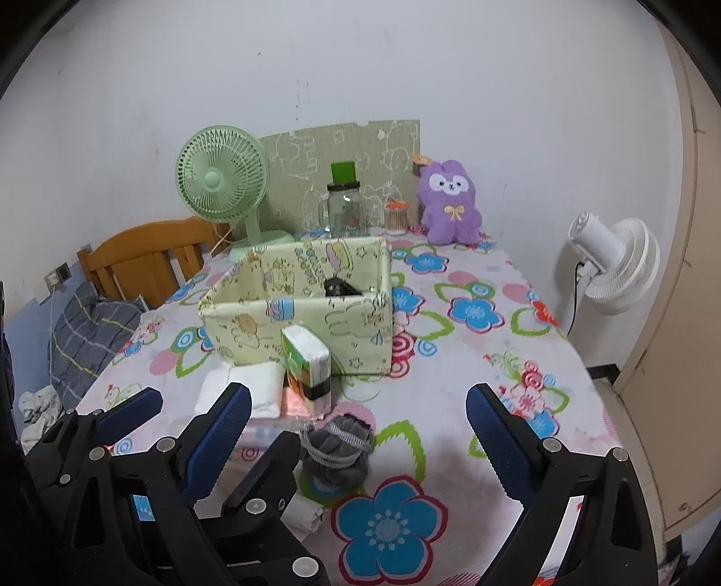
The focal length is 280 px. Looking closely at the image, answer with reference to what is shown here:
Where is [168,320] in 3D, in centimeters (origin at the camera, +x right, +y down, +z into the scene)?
(-35.4, 2.2, 43.0)

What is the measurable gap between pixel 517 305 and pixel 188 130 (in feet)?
3.058

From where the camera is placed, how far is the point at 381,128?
1.891 ft

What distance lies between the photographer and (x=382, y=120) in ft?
1.853

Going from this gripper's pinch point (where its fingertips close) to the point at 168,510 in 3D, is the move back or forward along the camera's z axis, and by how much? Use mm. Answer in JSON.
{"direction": "back", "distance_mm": 88}

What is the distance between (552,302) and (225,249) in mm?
1057

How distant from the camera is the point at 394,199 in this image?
2.222 feet

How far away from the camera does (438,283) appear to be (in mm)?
440

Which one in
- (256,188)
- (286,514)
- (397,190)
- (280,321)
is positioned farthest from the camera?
(397,190)

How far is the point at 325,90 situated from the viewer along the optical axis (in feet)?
1.727

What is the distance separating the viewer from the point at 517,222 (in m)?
0.661

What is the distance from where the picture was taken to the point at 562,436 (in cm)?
18.8

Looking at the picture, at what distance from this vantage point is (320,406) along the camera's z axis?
0.238 metres

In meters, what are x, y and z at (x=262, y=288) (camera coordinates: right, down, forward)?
(-0.141, -0.031, 0.392)

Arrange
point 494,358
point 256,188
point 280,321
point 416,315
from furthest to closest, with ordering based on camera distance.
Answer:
1. point 256,188
2. point 416,315
3. point 494,358
4. point 280,321

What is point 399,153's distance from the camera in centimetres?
60.8

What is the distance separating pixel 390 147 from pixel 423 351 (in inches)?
21.04

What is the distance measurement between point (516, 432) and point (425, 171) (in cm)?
63.7

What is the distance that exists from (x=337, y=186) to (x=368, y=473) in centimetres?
52.0

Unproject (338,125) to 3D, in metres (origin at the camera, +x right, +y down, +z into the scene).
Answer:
(-0.049, -0.455, 0.582)

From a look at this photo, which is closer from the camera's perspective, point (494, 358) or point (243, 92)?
point (494, 358)

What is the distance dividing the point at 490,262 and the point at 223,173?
549 millimetres

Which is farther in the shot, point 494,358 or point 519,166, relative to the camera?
point 519,166

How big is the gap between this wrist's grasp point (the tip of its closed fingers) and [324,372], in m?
0.096

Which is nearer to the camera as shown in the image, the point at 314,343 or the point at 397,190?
the point at 314,343

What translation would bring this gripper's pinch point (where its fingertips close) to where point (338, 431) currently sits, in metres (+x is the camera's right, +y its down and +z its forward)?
(-0.017, 0.057, 0.069)

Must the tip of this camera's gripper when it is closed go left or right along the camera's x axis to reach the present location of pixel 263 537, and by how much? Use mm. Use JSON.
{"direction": "left", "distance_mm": 31}
